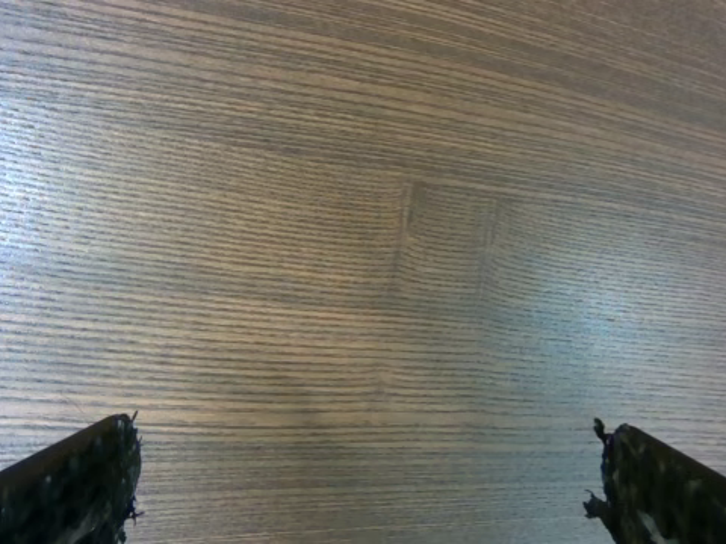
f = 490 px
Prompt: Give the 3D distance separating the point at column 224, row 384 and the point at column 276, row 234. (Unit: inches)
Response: 2.1

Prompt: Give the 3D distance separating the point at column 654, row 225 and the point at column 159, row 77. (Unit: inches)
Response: 8.2

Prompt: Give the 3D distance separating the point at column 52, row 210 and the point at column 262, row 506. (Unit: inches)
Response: 4.8

